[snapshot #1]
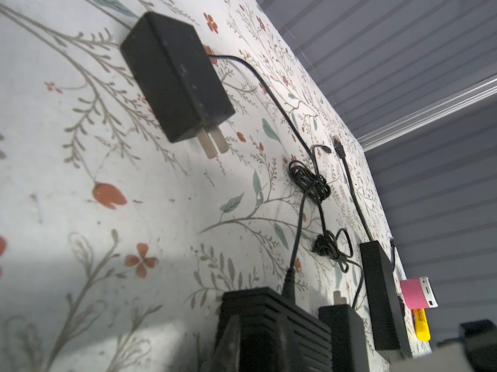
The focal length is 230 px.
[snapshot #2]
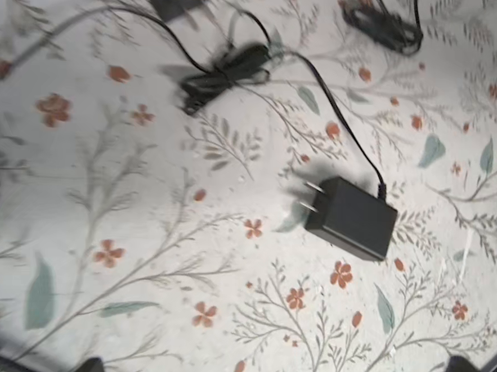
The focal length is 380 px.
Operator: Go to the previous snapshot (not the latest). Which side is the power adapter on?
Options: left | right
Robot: left
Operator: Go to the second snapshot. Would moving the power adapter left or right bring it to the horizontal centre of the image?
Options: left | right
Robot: left
